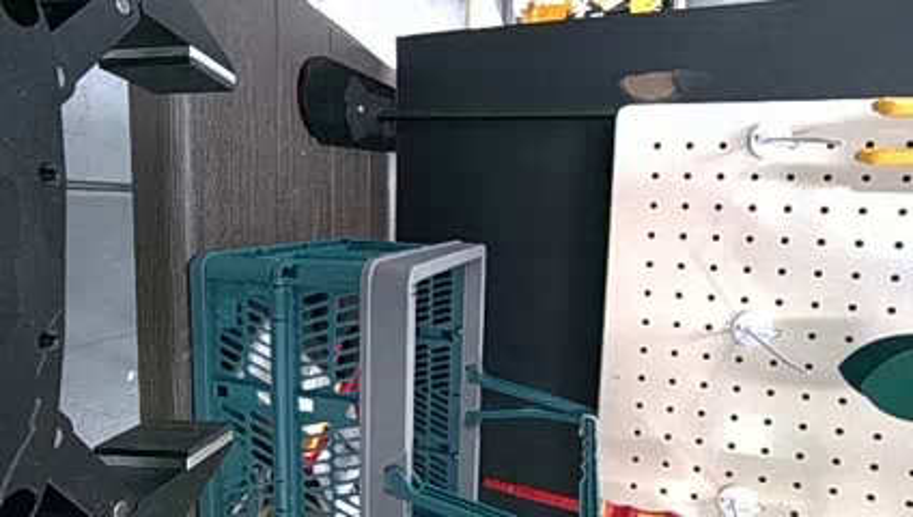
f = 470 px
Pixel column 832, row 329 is 0.477 metres above the table.
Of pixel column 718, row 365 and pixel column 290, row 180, pixel column 718, row 365 is higher.
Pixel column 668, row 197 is 0.330 metres above the table.
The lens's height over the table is 0.257 metres.
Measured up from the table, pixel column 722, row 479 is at 0.398 metres.
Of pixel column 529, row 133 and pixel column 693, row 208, pixel column 693, row 208 is higher.
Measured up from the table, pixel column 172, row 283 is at 0.000 metres.
